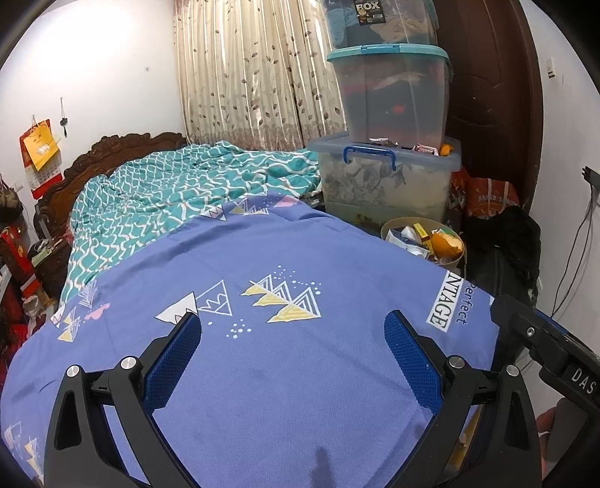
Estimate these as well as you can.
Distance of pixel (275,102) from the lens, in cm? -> around 133 cm
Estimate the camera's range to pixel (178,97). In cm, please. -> around 183 cm
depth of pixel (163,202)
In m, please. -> around 1.00 m
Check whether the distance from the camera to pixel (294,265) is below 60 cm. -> yes
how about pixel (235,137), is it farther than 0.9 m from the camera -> yes
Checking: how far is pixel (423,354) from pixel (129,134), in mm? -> around 2519 mm
